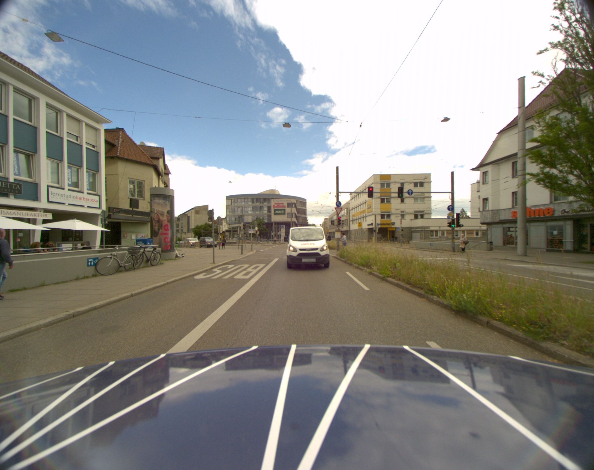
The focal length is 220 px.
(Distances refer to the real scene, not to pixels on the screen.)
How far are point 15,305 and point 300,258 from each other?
8002 millimetres

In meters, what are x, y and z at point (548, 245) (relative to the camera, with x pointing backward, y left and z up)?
(-19.12, -21.82, -0.89)

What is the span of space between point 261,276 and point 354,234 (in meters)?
61.3

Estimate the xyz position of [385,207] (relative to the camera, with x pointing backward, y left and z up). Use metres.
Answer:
(-47.64, -19.27, 5.98)

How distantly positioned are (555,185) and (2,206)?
29.9 meters

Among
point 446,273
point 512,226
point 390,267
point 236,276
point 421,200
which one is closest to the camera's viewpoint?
point 446,273

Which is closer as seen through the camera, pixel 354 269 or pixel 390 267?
pixel 390 267

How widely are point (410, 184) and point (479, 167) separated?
22.6 metres

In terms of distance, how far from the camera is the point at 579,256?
16.2 metres

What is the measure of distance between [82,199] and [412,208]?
51.4m

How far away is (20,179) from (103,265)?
356 inches

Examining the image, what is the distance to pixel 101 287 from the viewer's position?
6.82m

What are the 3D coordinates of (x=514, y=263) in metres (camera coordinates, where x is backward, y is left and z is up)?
(-13.82, -13.64, -1.82)

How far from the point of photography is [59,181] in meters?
13.3

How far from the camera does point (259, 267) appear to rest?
11451 mm

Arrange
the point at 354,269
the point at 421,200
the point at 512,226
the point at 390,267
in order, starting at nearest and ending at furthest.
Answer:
1. the point at 390,267
2. the point at 354,269
3. the point at 512,226
4. the point at 421,200

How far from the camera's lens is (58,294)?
234 inches

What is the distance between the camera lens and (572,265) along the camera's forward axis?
12.3 meters

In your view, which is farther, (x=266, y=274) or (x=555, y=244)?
(x=555, y=244)

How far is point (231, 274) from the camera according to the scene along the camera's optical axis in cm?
956

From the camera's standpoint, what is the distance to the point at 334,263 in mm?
12659

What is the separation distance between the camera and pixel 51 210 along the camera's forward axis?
12.6 meters

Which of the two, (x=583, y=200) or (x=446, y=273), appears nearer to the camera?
(x=446, y=273)
